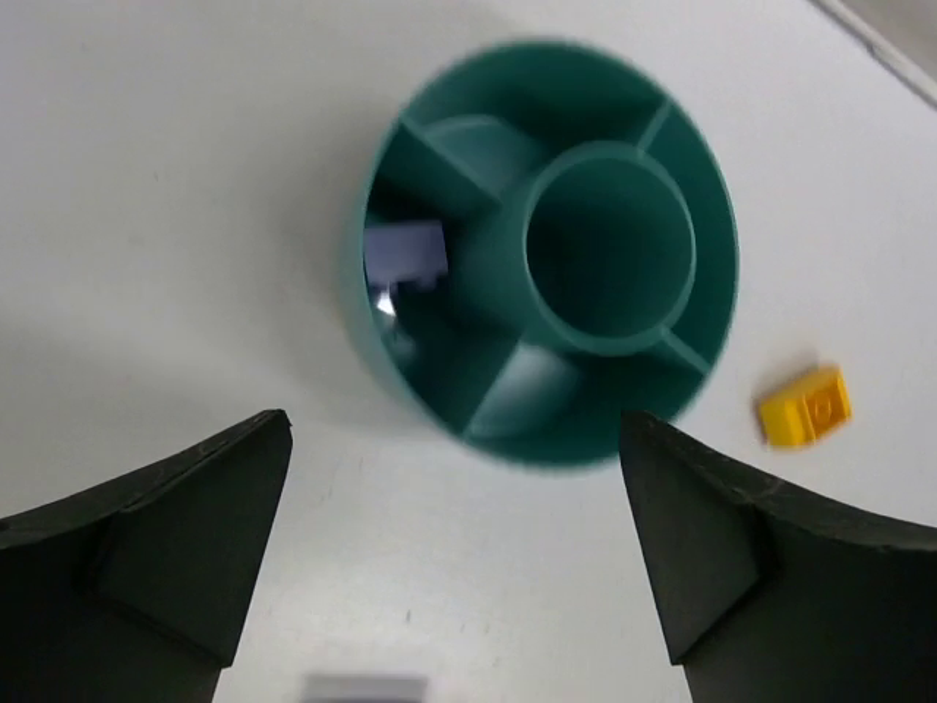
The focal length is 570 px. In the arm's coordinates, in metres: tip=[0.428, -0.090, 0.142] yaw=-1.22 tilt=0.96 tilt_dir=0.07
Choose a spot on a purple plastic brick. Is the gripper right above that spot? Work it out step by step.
Purple plastic brick: pixel (404, 252)
Where the gripper would land: (401, 409)
Offset right in the image ≈ 0.005 m
Offset up in the image ≈ 0.057 m
Image right, in the arm's axes = (cos(yaw), sin(yaw)) = (cos(-1.22), sin(-1.22)) = (0.344, -0.939)
Image up, in the arm's axes = (-sin(yaw), cos(yaw)) = (0.939, 0.344)
Move = offset right · image right + offset up · image up = 0.005 · (0.344, -0.939) + 0.057 · (0.939, 0.344) = (0.055, 0.015) m
Target = tip + move = (0.428, -0.090) + (0.055, 0.015) = (0.483, -0.075) m
Length of the move = √(0.055² + 0.015²) = 0.057 m
Lined up (within 0.02 m)? 0.057 ≥ 0.02, so no
